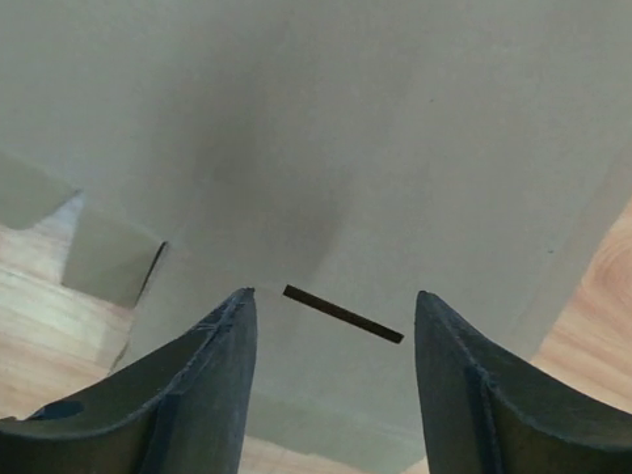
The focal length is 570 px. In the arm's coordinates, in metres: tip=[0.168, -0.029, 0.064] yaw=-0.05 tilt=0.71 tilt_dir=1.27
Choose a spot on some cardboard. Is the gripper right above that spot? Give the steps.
Cardboard: at (358, 102)
Spot straight below the gripper: (297, 246)
Error right in the picture: about 0.022 m
Error up in the picture: about 0.053 m
Picture right, in the arm's axes = (cos(yaw), sin(yaw)) = (cos(-0.05), sin(-0.05)) = (0.999, -0.050)
Picture up, in the arm's axes = (-sin(yaw), cos(yaw)) = (0.050, 0.999)
Move = error right * picture right + error up * picture up = 0.022 * (0.999, -0.050) + 0.053 * (0.050, 0.999) = (0.025, 0.052) m
Goal = tip + move = (0.168, -0.029) + (0.025, 0.052) = (0.193, 0.023) m
Length of the move = sqrt(0.025^2 + 0.052^2) = 0.058 m
Lined up (within 0.02 m)? 0.058 >= 0.02, so no
